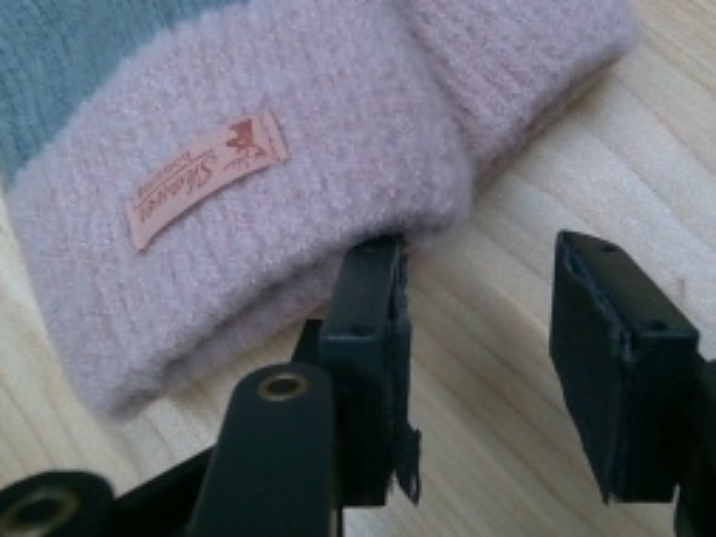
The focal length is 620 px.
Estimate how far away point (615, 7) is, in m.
0.12
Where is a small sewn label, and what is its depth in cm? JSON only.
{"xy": [241, 148], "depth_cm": 10.7}
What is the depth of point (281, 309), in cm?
10.0
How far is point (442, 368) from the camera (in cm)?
12.2
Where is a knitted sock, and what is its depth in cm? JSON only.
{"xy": [134, 21], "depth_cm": 12.1}
